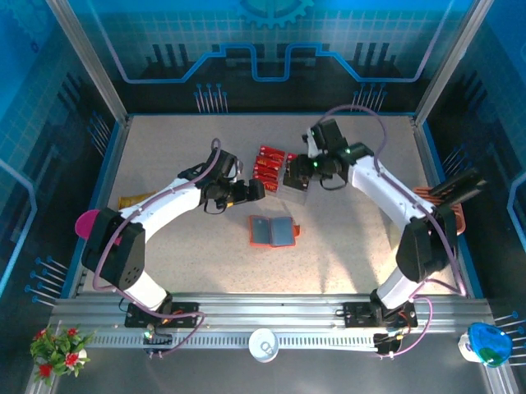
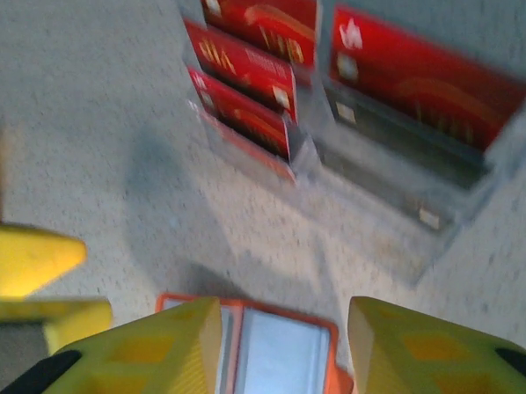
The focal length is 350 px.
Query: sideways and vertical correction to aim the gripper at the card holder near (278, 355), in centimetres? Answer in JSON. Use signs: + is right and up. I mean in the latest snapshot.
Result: {"right_cm": -0.3, "up_cm": -15.6}
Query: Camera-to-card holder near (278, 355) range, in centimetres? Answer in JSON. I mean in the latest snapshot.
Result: {"answer_cm": 25.8}
